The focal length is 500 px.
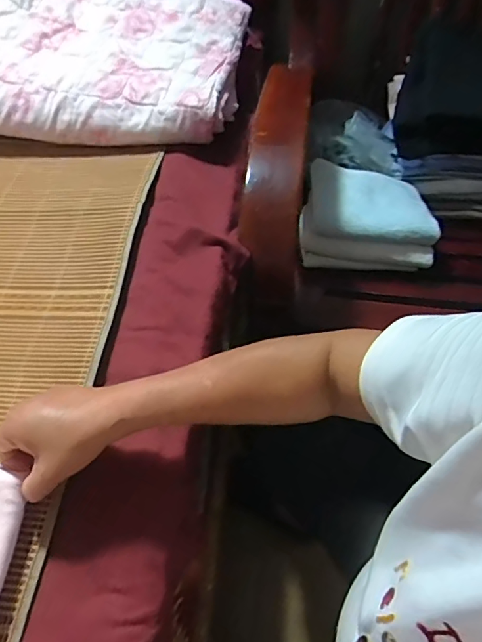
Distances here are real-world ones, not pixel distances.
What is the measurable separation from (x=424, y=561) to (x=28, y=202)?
2.237ft

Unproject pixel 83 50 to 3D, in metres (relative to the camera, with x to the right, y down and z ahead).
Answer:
(-0.249, -0.429, 0.788)

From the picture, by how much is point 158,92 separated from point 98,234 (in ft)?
0.80

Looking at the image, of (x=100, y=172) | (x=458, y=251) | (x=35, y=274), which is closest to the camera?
(x=35, y=274)

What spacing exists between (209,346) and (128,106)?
404 mm

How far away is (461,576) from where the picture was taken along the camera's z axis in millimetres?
282

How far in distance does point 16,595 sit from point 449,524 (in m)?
0.37

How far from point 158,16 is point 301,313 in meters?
0.55

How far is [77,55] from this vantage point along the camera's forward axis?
0.78 metres

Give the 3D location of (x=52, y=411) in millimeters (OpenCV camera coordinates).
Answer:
(-168, 80, 444)

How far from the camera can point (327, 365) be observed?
0.45 meters

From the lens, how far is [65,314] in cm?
60.5

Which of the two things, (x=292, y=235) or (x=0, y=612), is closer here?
(x=0, y=612)

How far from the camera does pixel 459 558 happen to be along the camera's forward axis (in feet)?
0.96

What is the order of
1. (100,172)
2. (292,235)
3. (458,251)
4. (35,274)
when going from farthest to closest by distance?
(458,251) → (100,172) → (35,274) → (292,235)

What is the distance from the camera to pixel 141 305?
615 mm

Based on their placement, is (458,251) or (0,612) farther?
(458,251)

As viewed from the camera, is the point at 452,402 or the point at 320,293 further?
the point at 320,293

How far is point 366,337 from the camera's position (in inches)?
18.02

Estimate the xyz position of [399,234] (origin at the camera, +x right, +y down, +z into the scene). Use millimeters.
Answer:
(235, -129, 739)

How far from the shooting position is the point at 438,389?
12.67 inches

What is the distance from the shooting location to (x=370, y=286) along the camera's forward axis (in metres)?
0.78

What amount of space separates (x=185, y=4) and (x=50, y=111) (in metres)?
0.30
